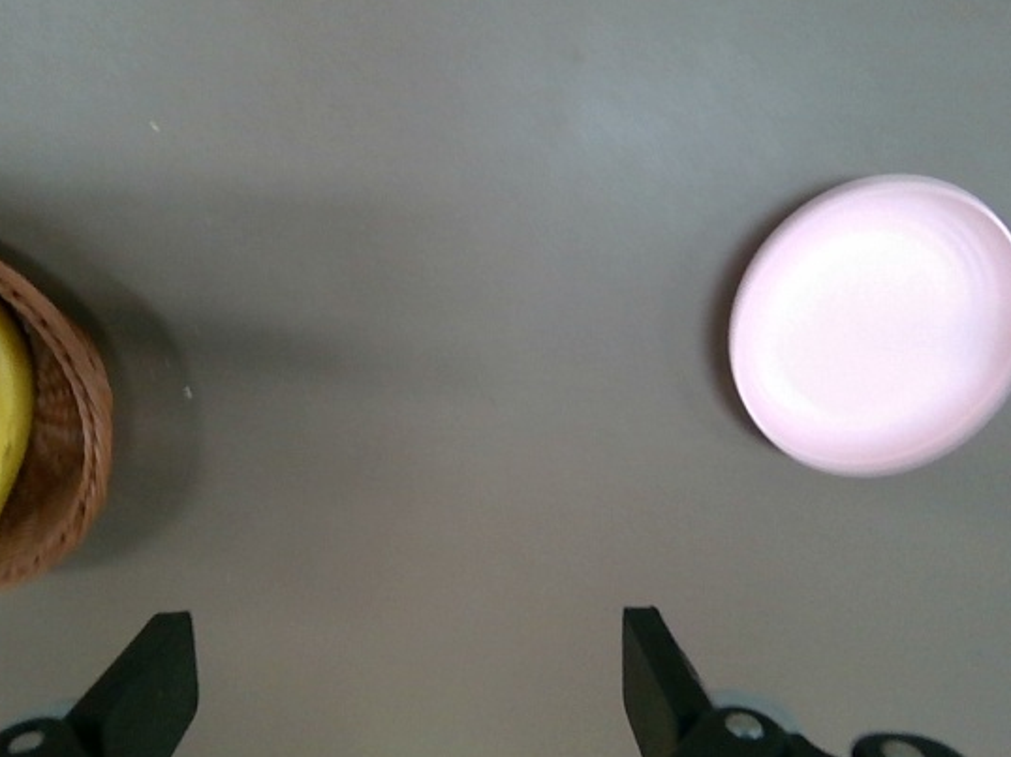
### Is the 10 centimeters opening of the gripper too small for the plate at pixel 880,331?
Yes.

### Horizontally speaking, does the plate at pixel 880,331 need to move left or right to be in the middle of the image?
left

